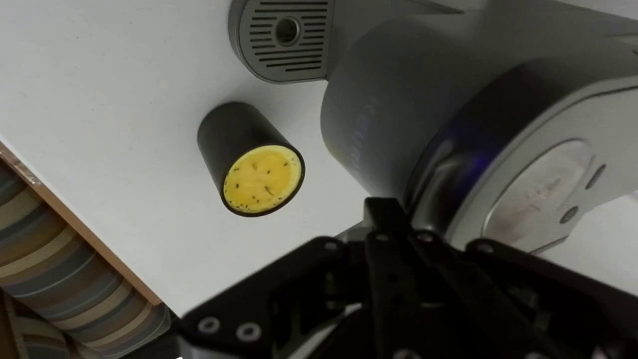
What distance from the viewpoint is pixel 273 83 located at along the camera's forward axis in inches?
15.40

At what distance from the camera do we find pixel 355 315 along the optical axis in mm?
93

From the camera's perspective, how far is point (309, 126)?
479mm

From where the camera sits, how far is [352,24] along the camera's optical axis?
1.149 ft

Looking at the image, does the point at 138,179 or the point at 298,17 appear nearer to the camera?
the point at 298,17

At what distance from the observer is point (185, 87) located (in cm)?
37.3

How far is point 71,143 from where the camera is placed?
35.1 centimetres

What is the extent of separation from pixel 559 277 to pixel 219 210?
43.2 centimetres

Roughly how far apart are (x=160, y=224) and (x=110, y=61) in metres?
0.205

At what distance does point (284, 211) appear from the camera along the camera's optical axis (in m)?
0.547

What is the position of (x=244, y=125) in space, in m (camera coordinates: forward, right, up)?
(0.370, -0.075, 0.057)

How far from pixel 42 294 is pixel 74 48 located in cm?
36.5

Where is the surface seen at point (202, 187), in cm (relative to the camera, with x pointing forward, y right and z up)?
(45.3, -14.4, -0.7)

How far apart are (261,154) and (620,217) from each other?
0.739 meters

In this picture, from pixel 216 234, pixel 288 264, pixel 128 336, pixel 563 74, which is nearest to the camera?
pixel 288 264

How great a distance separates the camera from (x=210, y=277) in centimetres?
55.4

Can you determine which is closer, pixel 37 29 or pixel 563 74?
pixel 563 74

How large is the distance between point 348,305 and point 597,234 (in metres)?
0.871

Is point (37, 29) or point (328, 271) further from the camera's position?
point (37, 29)

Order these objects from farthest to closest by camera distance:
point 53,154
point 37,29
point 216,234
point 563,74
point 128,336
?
1. point 128,336
2. point 216,234
3. point 53,154
4. point 37,29
5. point 563,74

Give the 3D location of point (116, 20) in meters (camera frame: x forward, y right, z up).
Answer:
(0.312, -0.173, 0.138)

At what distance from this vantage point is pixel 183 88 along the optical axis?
37.2cm

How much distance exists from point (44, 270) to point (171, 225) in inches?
7.05
